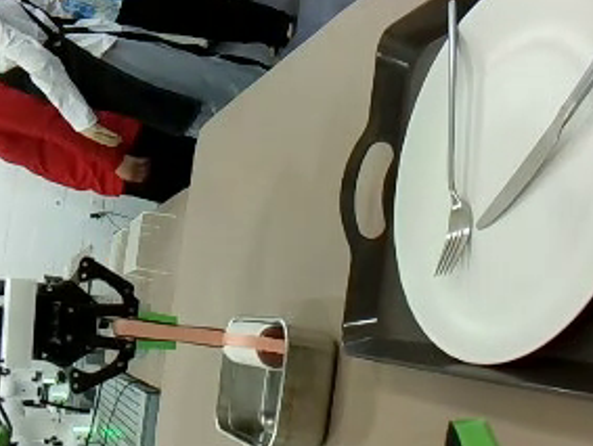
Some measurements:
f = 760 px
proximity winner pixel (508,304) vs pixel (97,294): Pixel (508,304)
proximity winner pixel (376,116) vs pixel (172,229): Pixel (376,116)
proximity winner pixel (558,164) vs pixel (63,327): Pixel (558,164)
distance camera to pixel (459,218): 531 mm
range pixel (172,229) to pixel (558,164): 1855 mm
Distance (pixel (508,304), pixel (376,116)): 257 mm
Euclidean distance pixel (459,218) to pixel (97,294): 358 mm
